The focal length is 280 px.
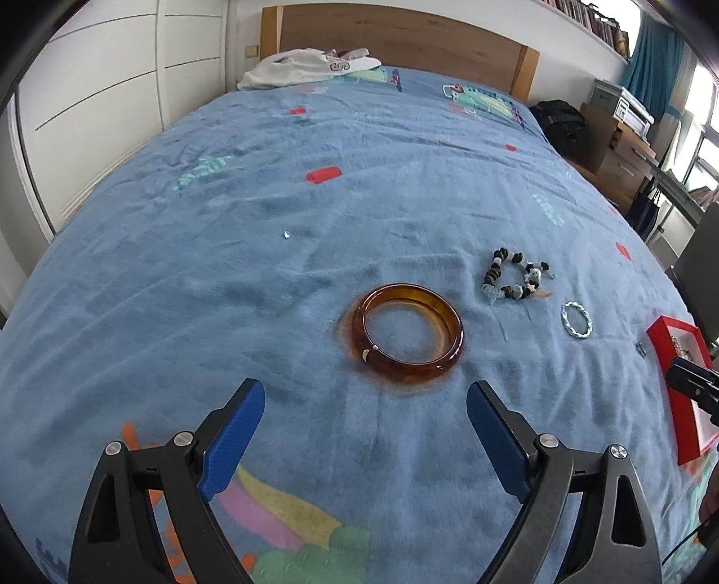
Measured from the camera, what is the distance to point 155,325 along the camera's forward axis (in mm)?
161

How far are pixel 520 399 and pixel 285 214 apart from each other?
25.1cm

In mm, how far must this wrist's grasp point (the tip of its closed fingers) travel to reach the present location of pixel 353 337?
48

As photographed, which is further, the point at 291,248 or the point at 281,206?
the point at 281,206

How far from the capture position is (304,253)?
8.54 inches

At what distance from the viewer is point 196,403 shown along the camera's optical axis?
13.6 centimetres

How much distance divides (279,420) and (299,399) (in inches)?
0.66

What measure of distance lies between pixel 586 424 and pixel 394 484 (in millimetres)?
160

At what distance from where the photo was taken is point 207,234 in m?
0.22

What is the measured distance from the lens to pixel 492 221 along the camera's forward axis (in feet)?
0.94

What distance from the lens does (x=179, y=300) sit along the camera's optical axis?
17.5cm

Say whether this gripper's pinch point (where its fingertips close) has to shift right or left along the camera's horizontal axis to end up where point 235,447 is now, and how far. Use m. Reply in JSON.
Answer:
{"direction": "left", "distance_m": 0.044}

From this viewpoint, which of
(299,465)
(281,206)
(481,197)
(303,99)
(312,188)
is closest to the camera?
(299,465)

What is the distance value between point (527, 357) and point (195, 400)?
0.753 feet

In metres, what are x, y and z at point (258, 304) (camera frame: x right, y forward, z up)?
(-0.074, 0.182, 0.001)

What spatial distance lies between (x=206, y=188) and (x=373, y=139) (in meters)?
0.28

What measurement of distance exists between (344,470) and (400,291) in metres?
0.13

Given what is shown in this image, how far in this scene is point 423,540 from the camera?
4.24 inches

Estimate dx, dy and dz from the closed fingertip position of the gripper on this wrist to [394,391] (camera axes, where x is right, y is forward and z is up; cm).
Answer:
(1.8, 2.8, -1.6)

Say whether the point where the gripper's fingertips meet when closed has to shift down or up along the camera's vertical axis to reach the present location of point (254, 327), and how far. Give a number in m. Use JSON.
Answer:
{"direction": "up", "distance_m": 0.020}

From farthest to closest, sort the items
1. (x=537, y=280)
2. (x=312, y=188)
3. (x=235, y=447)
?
(x=312, y=188), (x=537, y=280), (x=235, y=447)

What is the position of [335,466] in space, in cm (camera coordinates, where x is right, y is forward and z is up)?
(-1.6, 12.9, -8.6)

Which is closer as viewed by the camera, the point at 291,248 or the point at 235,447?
the point at 235,447

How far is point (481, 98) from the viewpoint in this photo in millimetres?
868

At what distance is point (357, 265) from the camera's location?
0.21 metres

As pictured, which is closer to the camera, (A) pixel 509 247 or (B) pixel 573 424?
(B) pixel 573 424

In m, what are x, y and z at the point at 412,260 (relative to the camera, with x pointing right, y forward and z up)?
(0.040, 0.225, 0.037)
